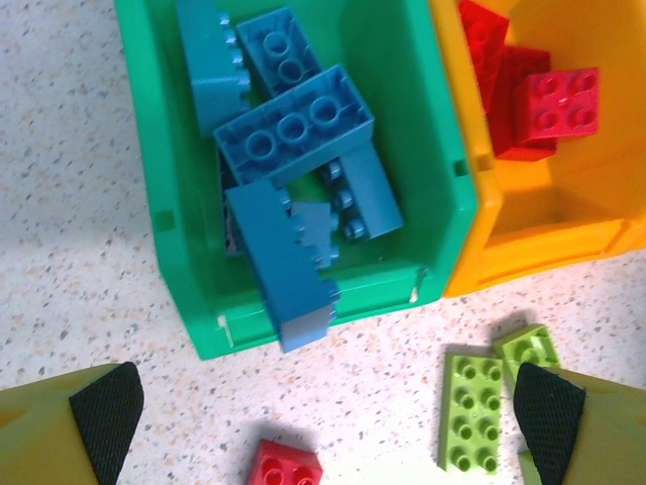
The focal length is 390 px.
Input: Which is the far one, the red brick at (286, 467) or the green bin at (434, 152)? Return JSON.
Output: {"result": "red brick"}
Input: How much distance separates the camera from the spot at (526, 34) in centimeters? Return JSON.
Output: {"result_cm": 25.0}
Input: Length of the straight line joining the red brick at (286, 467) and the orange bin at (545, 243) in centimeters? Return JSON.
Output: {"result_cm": 17.0}
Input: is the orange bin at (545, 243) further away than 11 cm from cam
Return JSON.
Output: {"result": true}
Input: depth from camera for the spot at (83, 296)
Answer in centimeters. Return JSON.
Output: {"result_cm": 19.4}
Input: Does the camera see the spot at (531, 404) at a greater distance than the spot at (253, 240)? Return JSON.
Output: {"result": false}
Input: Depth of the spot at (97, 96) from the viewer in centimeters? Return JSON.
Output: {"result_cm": 20.5}
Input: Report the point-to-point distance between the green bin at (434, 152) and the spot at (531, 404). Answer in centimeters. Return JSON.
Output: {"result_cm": 10.3}
